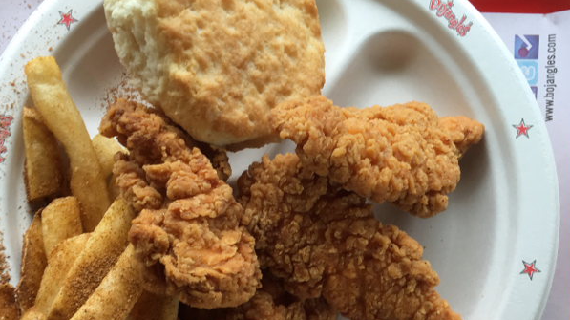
Give me the width of the french fry at (70, 137), please. [inches] -> 0.4 inches
Please estimate the real-world length of the french fry at (70, 137), taking its longest visible dimension. [inches] -> 2.7 inches
